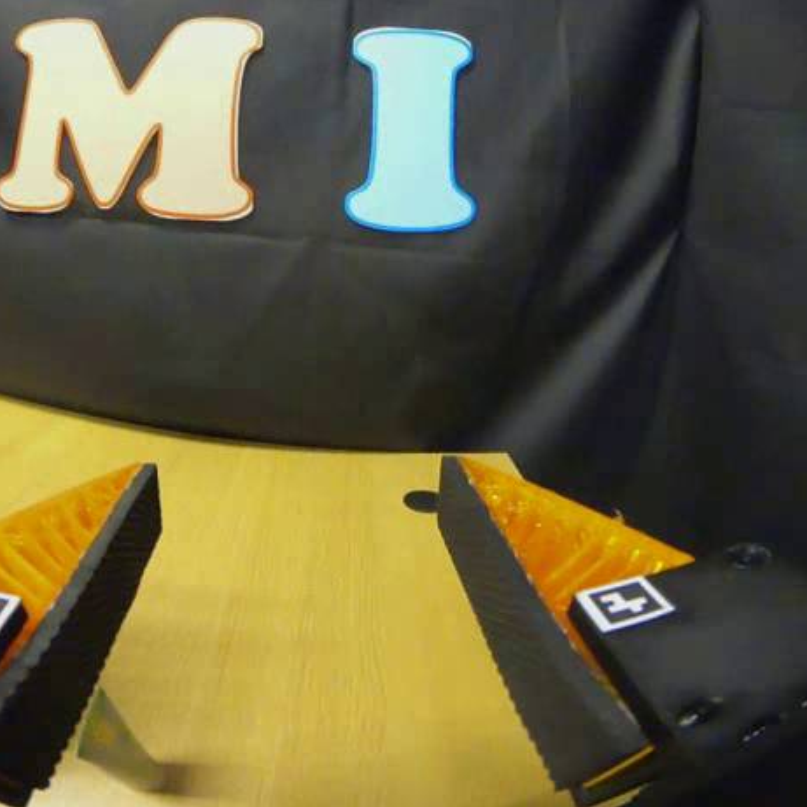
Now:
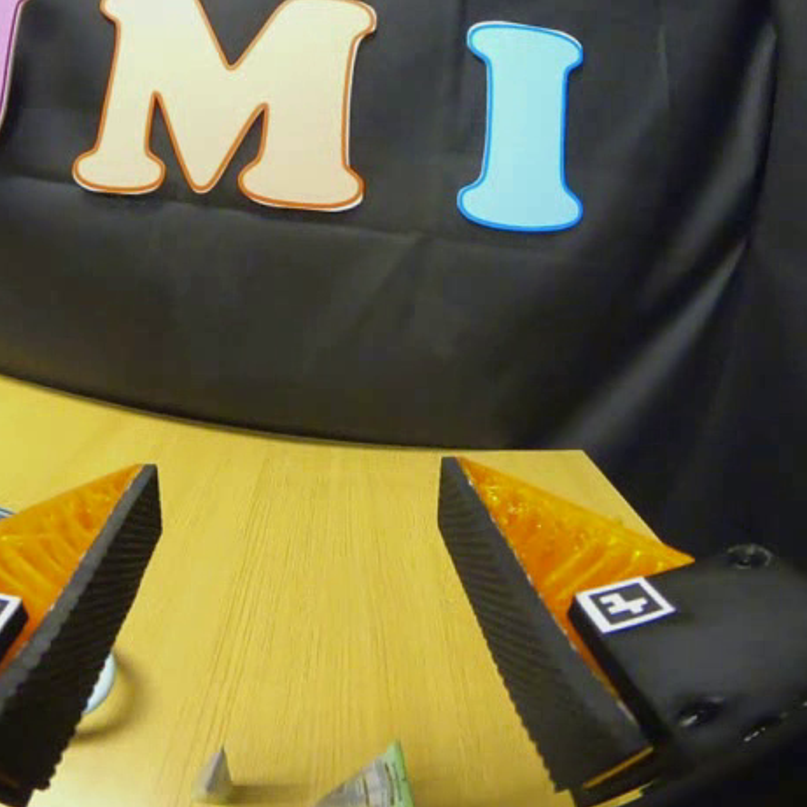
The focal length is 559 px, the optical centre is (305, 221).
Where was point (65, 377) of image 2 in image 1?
[3, 382]
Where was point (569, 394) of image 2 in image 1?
[488, 395]
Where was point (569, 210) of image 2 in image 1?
[462, 209]
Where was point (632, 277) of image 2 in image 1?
[544, 273]
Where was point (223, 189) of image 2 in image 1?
[124, 205]
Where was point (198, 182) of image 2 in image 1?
[102, 199]
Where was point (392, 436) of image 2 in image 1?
[308, 439]
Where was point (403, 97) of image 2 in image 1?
[290, 108]
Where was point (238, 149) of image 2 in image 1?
[137, 167]
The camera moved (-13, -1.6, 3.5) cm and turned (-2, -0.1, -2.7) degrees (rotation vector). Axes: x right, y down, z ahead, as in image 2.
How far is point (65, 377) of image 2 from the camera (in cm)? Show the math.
In image 1: (3, 382)
Lens distortion: too large to triangulate
Estimated depth ≈ 68.3 cm
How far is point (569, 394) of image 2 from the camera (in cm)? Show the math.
In image 1: (488, 395)
Lens distortion: too large to triangulate
Estimated depth ≈ 70.9 cm
